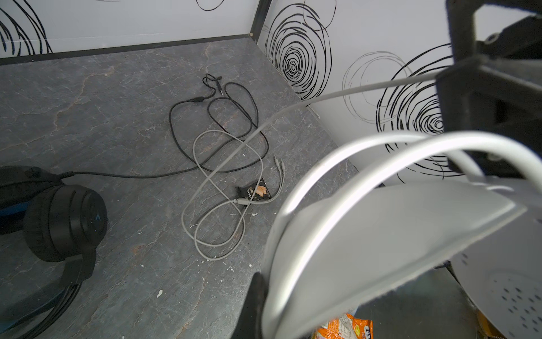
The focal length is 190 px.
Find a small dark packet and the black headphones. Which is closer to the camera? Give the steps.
Small dark packet: at (245, 192), depth ≈ 45.9 cm
Black headphones: at (59, 213), depth ≈ 24.2 cm
Comparison: 24.2 < 45.9
Closer to the camera: black headphones
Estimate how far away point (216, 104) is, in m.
0.539
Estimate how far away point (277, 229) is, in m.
0.090
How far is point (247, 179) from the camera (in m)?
0.481
